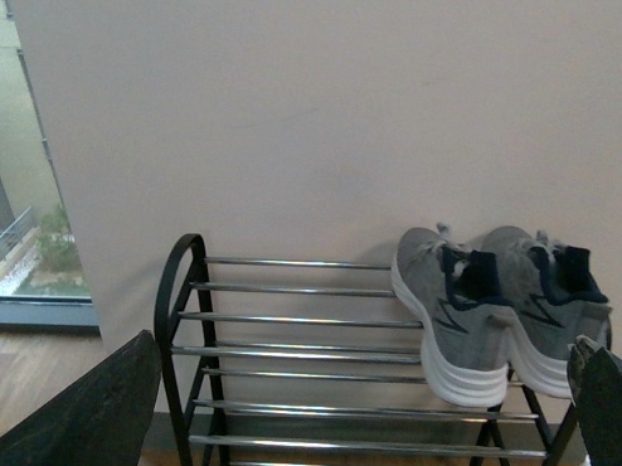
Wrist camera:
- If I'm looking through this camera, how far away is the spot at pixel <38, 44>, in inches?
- Approximately 22.1 in.
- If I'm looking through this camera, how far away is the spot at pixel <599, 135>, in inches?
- Approximately 22.9 in.
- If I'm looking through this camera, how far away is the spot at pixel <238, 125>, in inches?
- Approximately 23.4 in.
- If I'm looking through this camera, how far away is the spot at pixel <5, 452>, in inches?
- Approximately 2.6 in.
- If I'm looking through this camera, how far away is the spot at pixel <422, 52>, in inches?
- Approximately 21.5 in.
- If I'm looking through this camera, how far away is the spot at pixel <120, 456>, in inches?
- Approximately 3.3 in.
